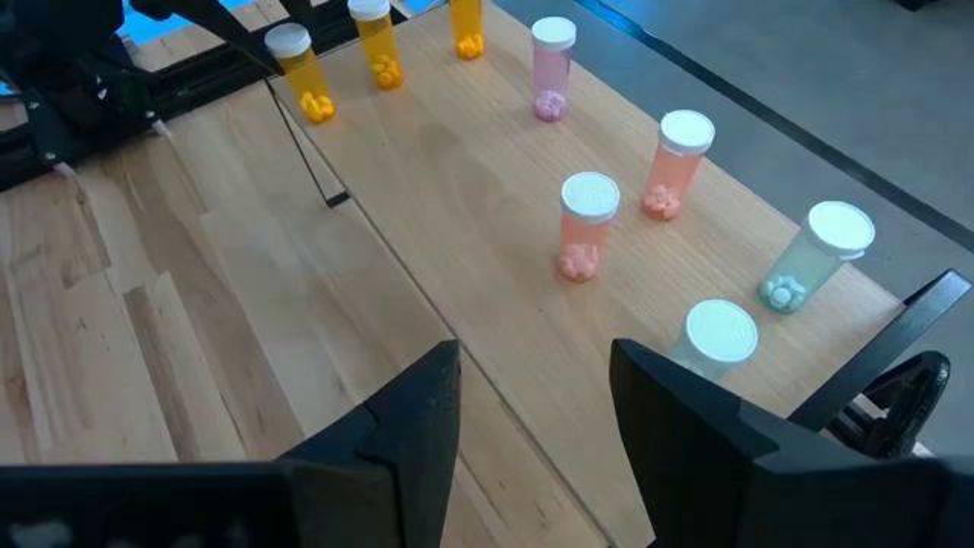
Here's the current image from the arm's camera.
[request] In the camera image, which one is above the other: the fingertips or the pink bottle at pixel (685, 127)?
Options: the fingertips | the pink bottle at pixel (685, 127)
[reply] the pink bottle at pixel (685, 127)
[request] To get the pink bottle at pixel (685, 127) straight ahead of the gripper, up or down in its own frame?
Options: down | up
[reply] up
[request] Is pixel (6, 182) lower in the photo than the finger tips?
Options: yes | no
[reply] no
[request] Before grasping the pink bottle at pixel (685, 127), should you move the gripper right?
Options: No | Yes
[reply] Yes
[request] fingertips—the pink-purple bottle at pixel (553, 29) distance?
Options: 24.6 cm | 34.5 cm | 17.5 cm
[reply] 24.6 cm
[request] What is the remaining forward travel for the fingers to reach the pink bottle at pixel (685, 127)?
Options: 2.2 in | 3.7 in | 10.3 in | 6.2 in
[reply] 6.2 in
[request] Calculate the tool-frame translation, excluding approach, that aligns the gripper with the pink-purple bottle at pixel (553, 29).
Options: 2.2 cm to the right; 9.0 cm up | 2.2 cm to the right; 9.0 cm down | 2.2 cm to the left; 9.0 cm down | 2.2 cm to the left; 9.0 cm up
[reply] 2.2 cm to the right; 9.0 cm up
